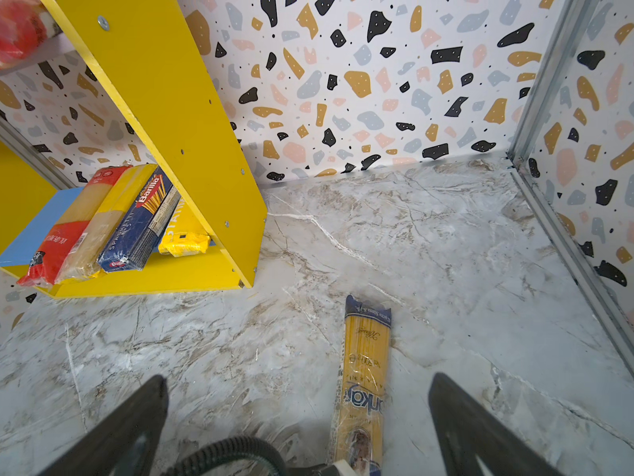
How much distance separates the camera from the spot at x=350, y=46?
Options: 26.2 cm | 94.3 cm | 49.7 cm
49.7 cm
How far from the spot at x=350, y=46 is the spot at x=56, y=114?
Options: 45.2 cm | 29.1 cm | 70.1 cm
70.1 cm
Is it more than 30 cm from the camera to the spot at x=229, y=222?
Options: No | Yes
Yes
Report the depth value at the spot at x=259, y=397.
Options: 84.0 cm | 177.1 cm | 39.9 cm
39.9 cm
Taking depth into account, what's the distance between the spot at x=229, y=222 and the spot at x=436, y=74?
Options: 47.1 cm | 73.8 cm
47.1 cm
What distance separates the spot at x=436, y=74 from the camera?
Options: 52.7 cm | 27.5 cm
52.7 cm
